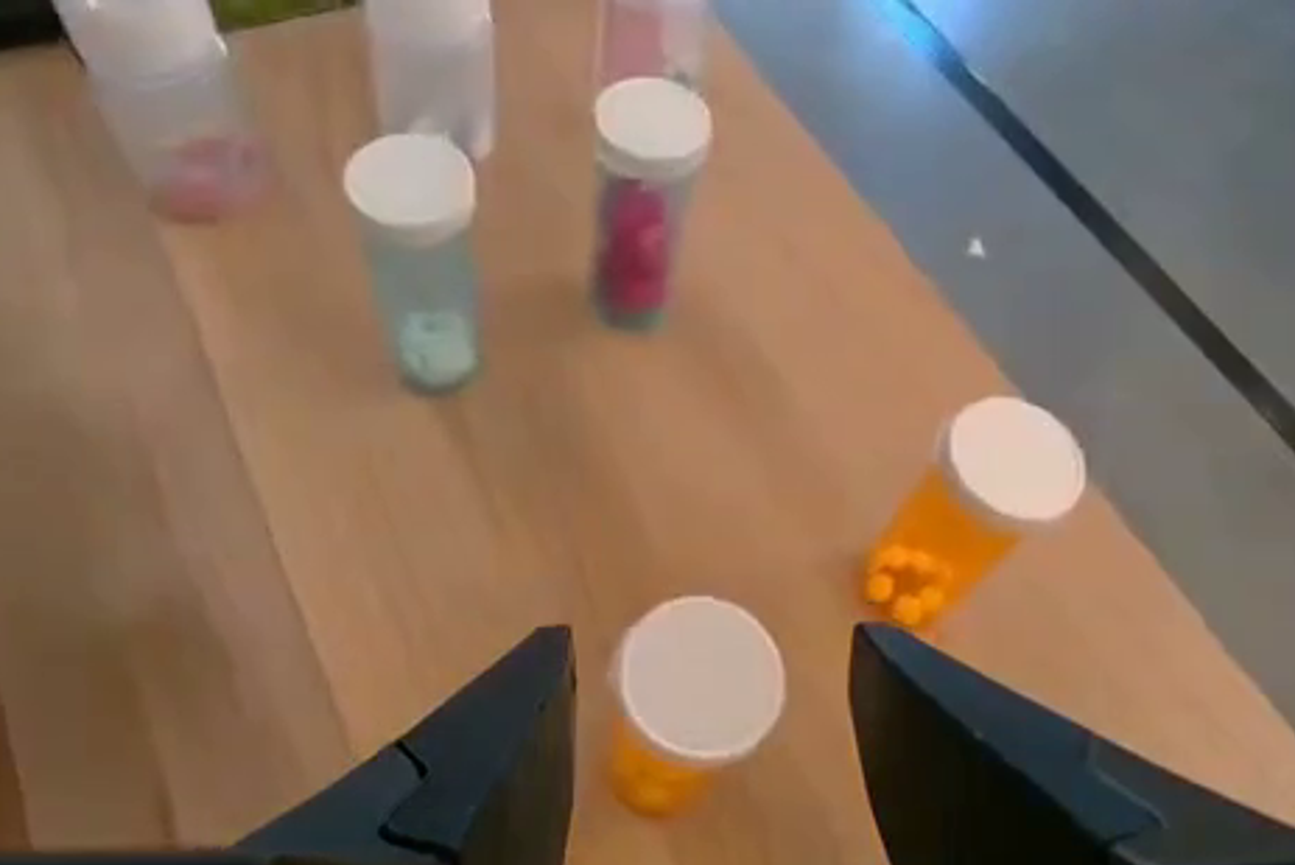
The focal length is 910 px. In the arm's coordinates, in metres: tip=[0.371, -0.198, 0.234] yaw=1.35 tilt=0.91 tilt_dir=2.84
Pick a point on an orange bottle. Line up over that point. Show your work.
Orange bottle: pixel (689, 698)
Where the gripper would land: (694, 732)
Error right in the image ≈ 0.000 m
Error up in the image ≈ 0.006 m
Image right, in the arm's axes = (cos(yaw), sin(yaw)) = (cos(1.35), sin(1.35)) = (0.219, 0.976)
Image up, in the arm's axes = (-sin(yaw), cos(yaw)) = (-0.976, 0.219)
Move = error right · image right + error up · image up = 0.000 · (0.219, 0.976) + 0.006 · (-0.976, 0.219) = (-0.006, 0.001) m
Target = tip + move = (0.371, -0.198) + (-0.006, 0.001) = (0.365, -0.197) m
Length of the move = √((-0.006)² + 0.001²) = 0.006 m
Lined up before moving (within 0.02 m)? 0.006 < 0.02, so yes
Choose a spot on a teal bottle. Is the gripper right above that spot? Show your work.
Teal bottle: pixel (418, 264)
Where the gripper would land: (694, 732)
Error right in the image ≈ -0.053 m
Error up in the image ≈ 0.100 m
Image right, in the arm's axes = (cos(yaw), sin(yaw)) = (cos(1.35), sin(1.35)) = (0.219, 0.976)
Image up, in the arm's axes = (-sin(yaw), cos(yaw)) = (-0.976, 0.219)
Move = error right · image right + error up · image up = -0.053 · (0.219, 0.976) + 0.100 · (-0.976, 0.219) = (-0.109, -0.030) m
Target = tip + move = (0.371, -0.198) + (-0.109, -0.030) = (0.262, -0.228) m
Length of the move = √((-0.109)² + (-0.030)²) = 0.113 m
Lined up (within 0.02 m)? 0.113 ≥ 0.02, so no
